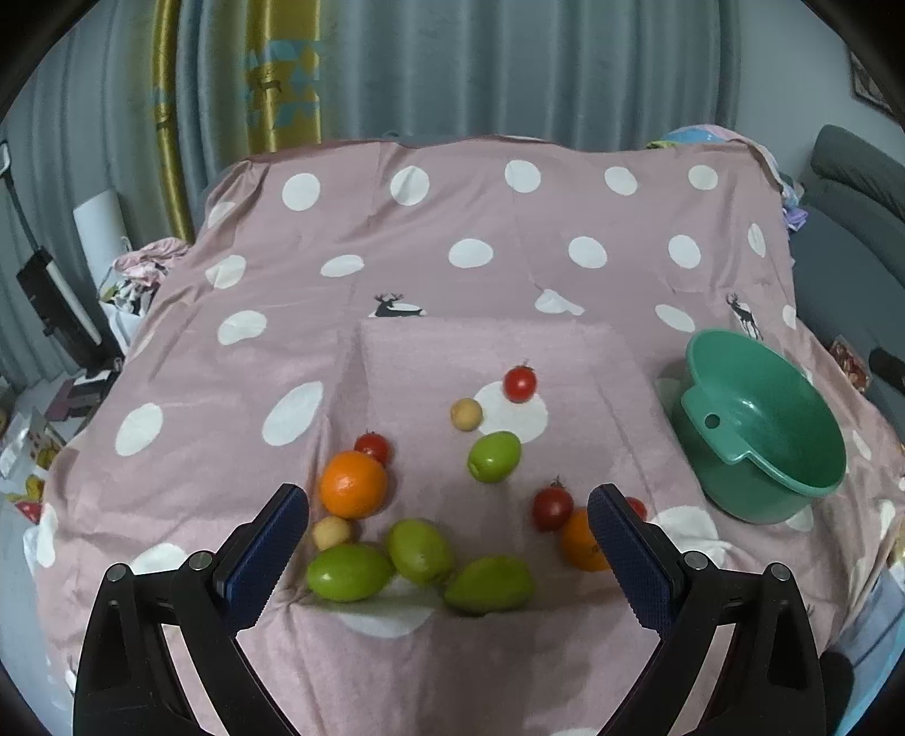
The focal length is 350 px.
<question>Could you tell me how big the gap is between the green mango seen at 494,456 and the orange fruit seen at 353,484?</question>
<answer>5.9 cm</answer>
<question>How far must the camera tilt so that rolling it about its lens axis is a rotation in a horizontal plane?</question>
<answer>48 deg</answer>
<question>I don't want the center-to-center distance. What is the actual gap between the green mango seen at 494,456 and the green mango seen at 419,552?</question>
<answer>5.7 cm</answer>
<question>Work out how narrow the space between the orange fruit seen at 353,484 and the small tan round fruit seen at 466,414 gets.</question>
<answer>7.8 cm</answer>
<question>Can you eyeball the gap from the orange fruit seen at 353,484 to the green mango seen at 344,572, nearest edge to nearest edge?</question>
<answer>2.7 cm</answer>
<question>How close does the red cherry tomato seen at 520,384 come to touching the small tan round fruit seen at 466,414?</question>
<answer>3.8 cm</answer>
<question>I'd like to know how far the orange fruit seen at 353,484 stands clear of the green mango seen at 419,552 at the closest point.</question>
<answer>2.2 cm</answer>
